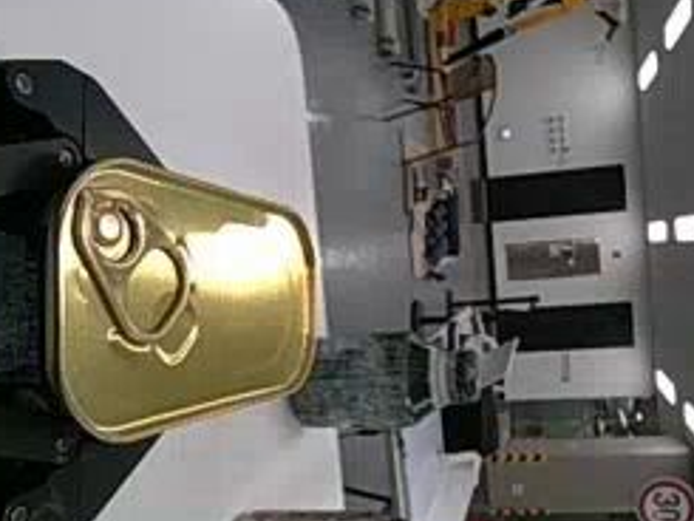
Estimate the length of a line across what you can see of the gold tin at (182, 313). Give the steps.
Real size ≈ 5.6 cm
Edges: (182, 176), (182, 423)
Size in the image = 423 − 176 = 247 px
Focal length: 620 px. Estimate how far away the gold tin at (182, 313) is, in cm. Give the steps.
Depth = focal length × real size / size in the image = 620 × 5.6 / 247 = 14.1 cm
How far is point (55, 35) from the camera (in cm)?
23.6
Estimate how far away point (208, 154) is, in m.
0.345
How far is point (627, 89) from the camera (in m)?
7.438
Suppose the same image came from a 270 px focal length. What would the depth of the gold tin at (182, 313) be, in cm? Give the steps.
Depth = focal length × real size / size in the image = 270 × 5.6 / 247 = 6.1 cm
